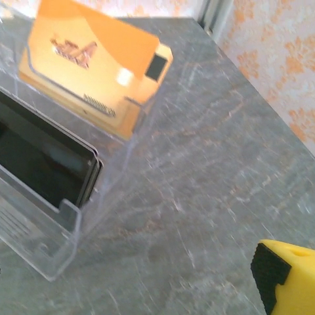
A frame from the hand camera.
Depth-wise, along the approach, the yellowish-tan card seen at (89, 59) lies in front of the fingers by 94 mm.
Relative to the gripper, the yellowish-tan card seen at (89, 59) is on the left.
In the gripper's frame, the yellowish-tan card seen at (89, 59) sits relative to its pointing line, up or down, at 57 mm up.
